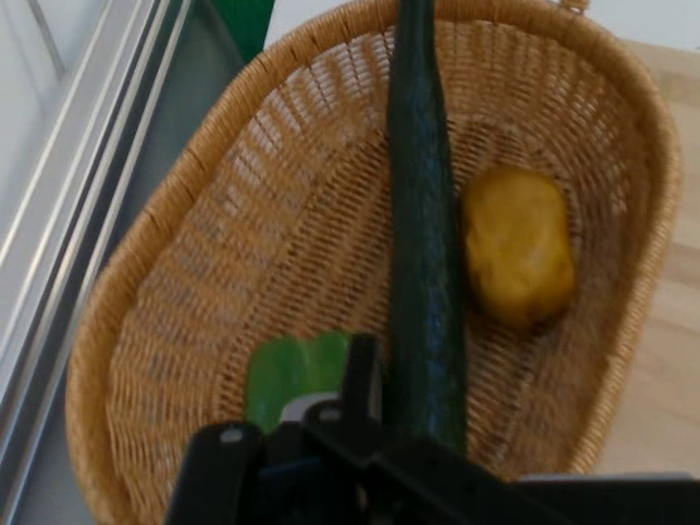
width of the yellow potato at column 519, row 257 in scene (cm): 5.3
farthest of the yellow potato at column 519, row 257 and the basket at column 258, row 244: basket
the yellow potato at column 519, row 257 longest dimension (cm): 8.7
